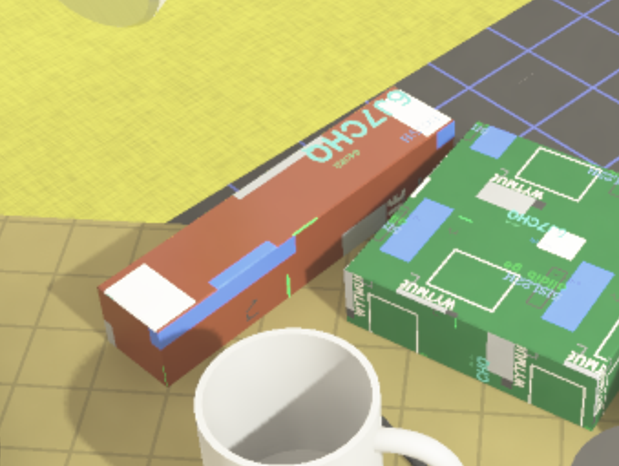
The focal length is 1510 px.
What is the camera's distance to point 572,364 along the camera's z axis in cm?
65.5

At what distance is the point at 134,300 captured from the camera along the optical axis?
2.288 feet

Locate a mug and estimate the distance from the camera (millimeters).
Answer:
(302,421), 659 millimeters

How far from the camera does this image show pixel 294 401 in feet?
2.133

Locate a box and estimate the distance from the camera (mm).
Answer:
[528, 271], 698 mm

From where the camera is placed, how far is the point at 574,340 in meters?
0.665

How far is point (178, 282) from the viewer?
70.4 centimetres
